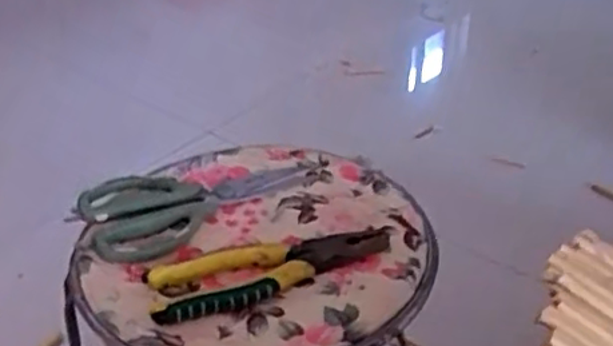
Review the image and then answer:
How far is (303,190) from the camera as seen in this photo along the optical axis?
72.1 cm

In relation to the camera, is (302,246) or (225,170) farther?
(225,170)

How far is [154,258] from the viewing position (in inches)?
24.84

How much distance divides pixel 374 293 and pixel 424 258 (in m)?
0.064

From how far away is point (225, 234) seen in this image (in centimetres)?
67.7

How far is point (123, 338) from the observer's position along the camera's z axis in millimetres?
569

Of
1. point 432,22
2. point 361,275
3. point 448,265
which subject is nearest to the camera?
point 361,275

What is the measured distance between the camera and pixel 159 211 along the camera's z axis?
0.686 m

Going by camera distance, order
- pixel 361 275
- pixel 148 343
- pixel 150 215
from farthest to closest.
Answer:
1. pixel 150 215
2. pixel 361 275
3. pixel 148 343

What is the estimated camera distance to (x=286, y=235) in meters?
0.666

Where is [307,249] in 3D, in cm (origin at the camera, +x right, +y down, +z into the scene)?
(0.1, 6.1, 62.3)

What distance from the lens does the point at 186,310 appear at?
57.6 centimetres

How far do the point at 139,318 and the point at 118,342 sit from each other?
0.022 metres

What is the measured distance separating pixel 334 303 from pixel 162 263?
0.138 m

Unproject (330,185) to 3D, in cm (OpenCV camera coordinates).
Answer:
(2.2, 1.1, 72.2)

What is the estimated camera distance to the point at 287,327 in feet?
1.868

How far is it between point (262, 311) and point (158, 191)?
6.98 inches

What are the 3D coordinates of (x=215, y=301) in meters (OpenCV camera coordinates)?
(-0.067, 0.095, 0.582)

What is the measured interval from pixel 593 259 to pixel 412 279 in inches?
6.95

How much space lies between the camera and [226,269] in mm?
620

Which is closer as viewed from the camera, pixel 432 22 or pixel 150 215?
pixel 150 215

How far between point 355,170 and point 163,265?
0.225m
